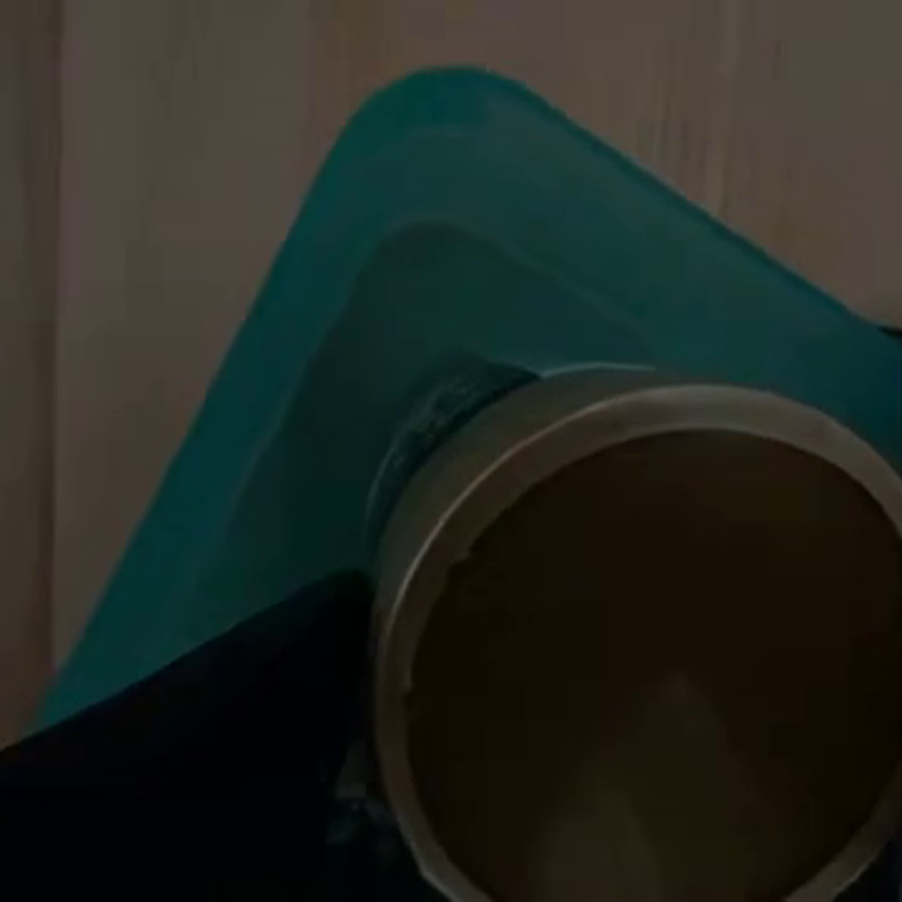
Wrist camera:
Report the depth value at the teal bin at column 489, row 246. 0.182 meters or so.
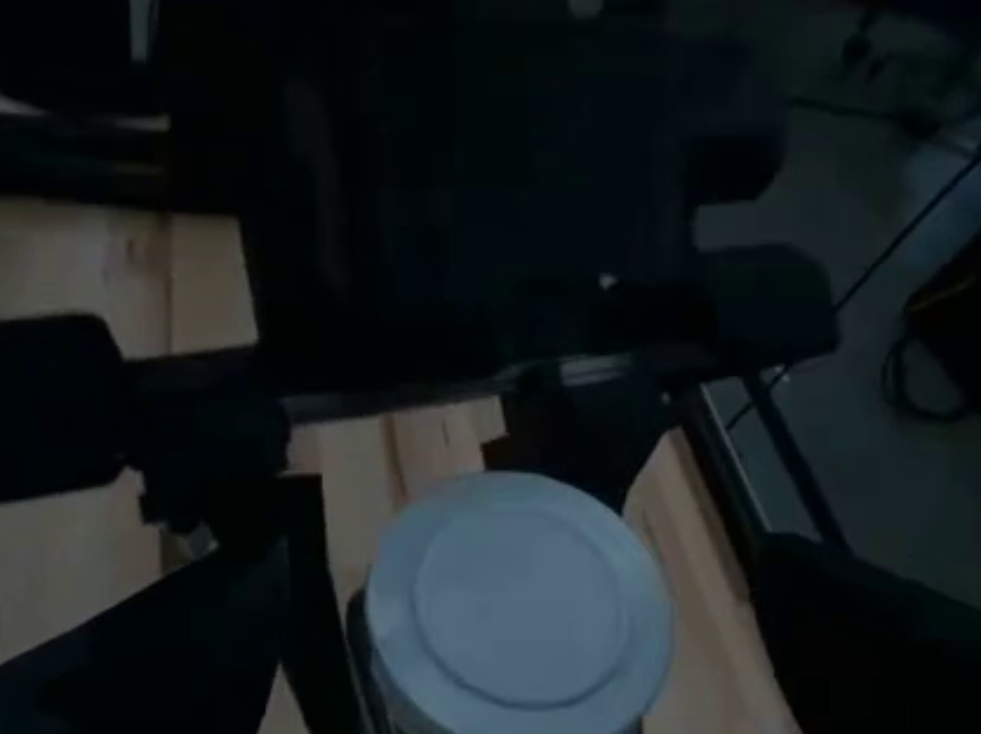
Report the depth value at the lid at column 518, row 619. 0.112 meters or so.
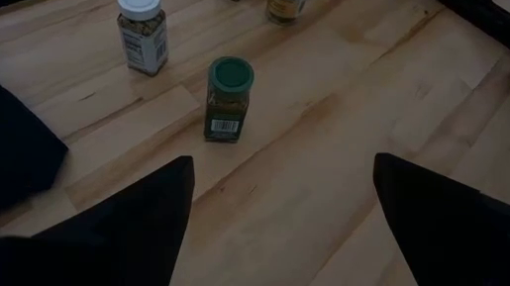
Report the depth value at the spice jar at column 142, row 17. 0.345 meters or so.
